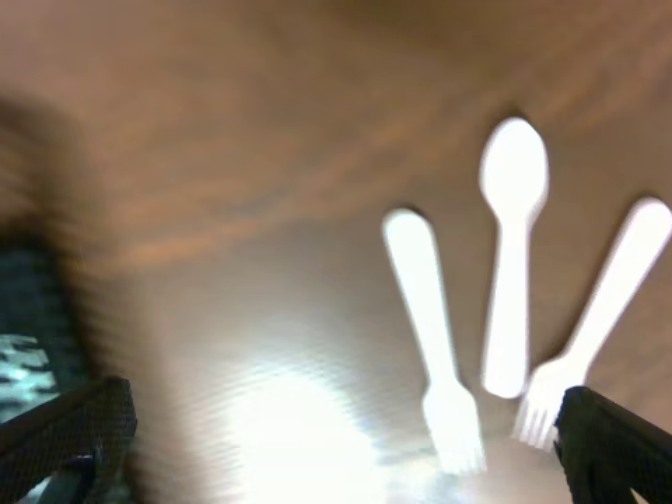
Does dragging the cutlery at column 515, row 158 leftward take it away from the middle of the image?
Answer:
No.
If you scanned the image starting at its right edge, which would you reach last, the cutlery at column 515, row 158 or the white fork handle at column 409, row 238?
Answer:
The white fork handle.
